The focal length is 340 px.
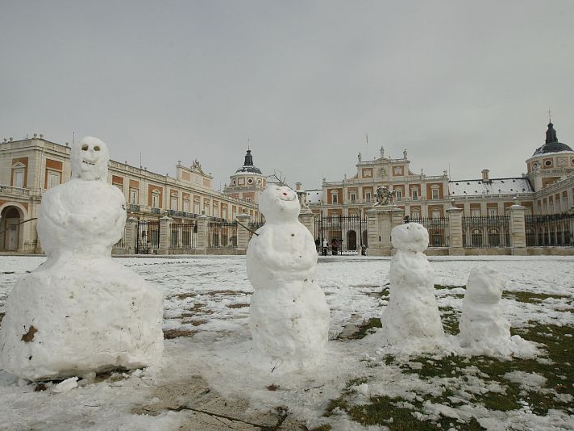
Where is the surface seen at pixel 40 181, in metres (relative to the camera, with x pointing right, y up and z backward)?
(-19.52, 2.71, -26.74)

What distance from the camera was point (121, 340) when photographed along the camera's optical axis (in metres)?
2.71

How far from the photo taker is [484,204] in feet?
165

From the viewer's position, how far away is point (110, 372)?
2847 mm

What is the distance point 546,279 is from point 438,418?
26.6 ft

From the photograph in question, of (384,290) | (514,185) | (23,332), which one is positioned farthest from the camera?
(514,185)

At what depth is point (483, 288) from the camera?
3.35 metres

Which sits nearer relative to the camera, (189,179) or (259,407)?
(259,407)

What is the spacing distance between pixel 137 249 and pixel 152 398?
1041 inches

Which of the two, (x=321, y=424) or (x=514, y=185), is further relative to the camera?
(x=514, y=185)

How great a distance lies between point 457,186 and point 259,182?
107 ft

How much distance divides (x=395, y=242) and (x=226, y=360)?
6.96ft

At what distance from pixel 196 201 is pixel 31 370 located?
144ft

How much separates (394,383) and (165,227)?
2392 cm

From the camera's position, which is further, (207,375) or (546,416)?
(207,375)

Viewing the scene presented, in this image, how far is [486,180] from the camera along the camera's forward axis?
55.8 m

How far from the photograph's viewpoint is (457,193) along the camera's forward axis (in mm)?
54159

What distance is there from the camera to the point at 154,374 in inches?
109

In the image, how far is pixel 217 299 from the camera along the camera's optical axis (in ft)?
20.1

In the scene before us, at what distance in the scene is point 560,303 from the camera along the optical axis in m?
5.52

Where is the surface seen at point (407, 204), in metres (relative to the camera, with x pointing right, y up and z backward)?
(17.27, 1.55, -49.78)

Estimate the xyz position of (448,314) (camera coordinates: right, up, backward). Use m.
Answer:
(2.28, -1.40, -4.92)

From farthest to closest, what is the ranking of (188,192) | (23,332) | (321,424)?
(188,192)
(23,332)
(321,424)
